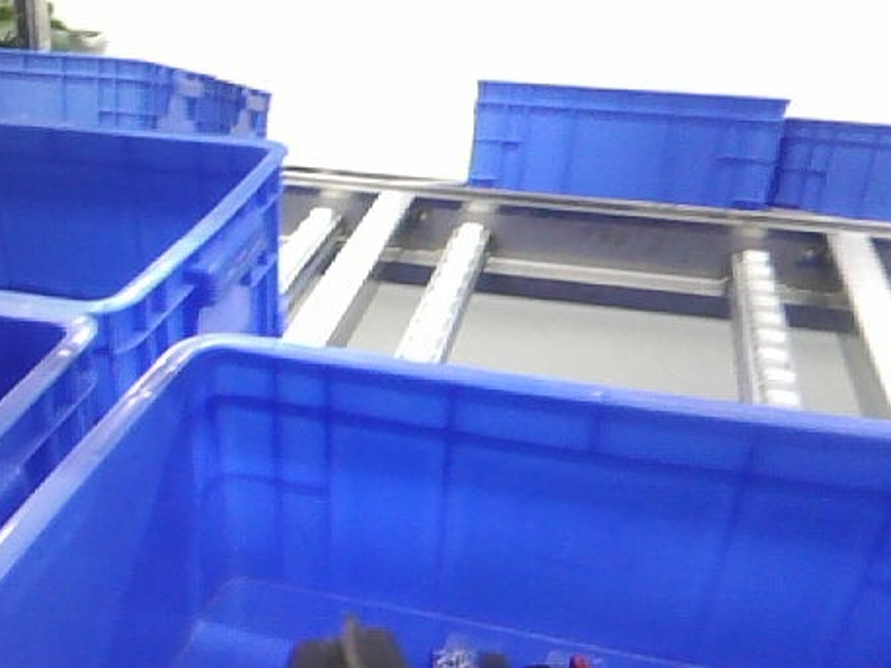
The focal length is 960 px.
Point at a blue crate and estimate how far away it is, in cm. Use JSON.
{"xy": [546, 137], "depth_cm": 142.5}
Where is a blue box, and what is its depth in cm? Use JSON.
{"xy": [852, 170], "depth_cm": 162.6}
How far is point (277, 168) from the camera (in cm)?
75.6
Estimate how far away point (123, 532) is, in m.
0.44
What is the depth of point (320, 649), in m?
0.11
